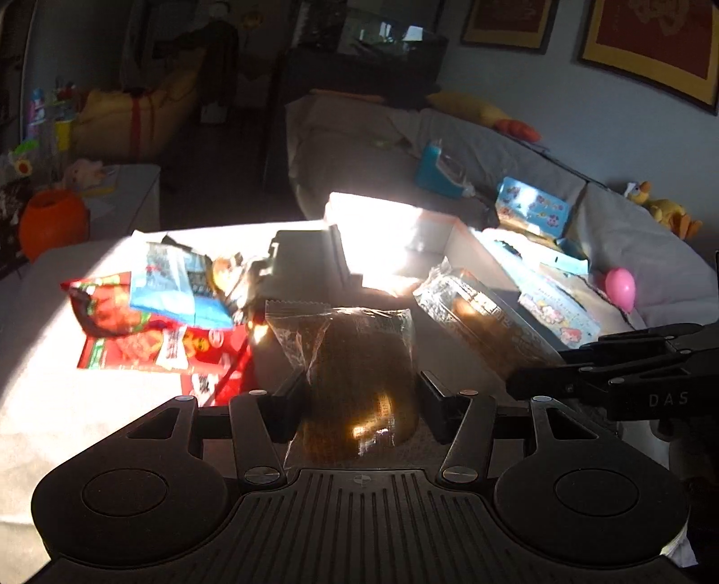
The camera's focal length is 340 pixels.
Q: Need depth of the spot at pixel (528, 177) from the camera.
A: The camera is 1.113 m from the spot at pixel (528, 177).
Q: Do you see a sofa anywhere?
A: yes
